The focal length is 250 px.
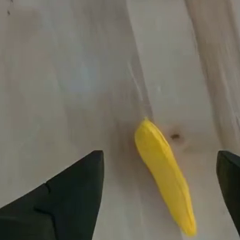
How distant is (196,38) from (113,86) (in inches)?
1.99

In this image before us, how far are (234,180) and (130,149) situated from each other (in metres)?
0.058

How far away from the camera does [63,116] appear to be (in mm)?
132

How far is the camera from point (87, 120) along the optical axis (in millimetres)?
132

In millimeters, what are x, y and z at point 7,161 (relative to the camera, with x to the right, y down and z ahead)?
(-58, 21, 135)

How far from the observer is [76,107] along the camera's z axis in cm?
13.1

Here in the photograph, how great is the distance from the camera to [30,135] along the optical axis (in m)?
0.133

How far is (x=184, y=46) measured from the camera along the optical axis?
128 mm

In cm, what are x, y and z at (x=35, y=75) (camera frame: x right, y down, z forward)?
(-4.2, -2.3, 13.1)

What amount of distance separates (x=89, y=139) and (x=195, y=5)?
89 mm

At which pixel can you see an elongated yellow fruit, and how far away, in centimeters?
[165, 175], 12.2 centimeters

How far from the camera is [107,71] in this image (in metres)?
0.130

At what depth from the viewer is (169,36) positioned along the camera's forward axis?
128 mm

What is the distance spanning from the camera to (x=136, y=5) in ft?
0.417

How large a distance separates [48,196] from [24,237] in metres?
0.020
